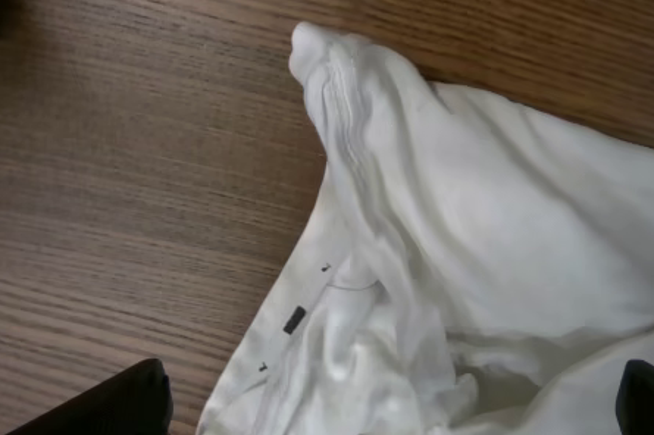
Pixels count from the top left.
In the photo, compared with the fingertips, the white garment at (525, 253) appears higher.
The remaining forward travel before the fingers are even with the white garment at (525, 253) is 8 centimeters.
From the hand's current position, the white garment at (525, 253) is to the right.
